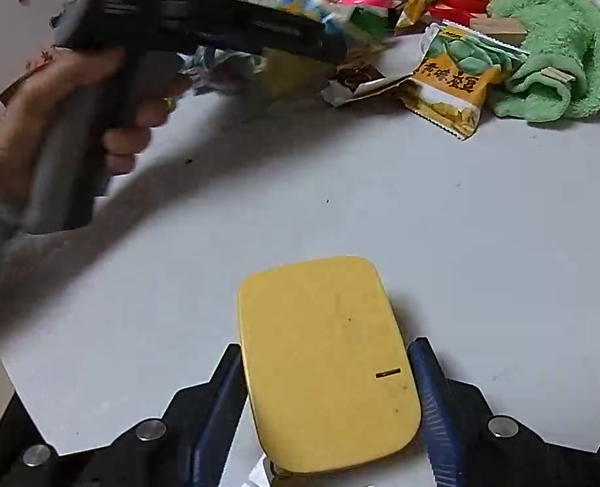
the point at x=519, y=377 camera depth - 10.8 cm
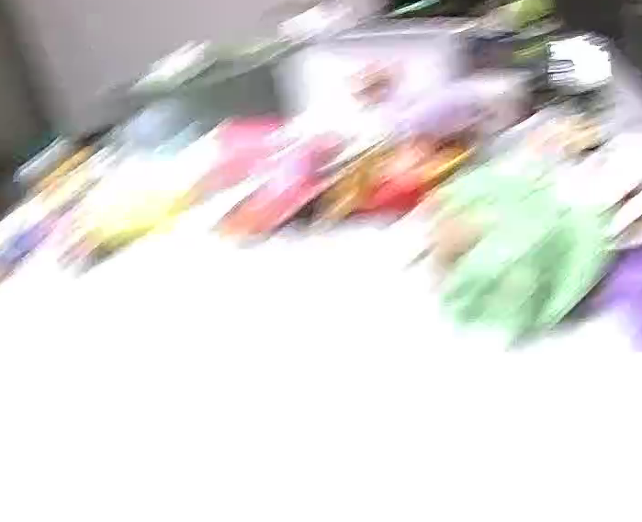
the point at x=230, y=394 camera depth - 27.7 cm
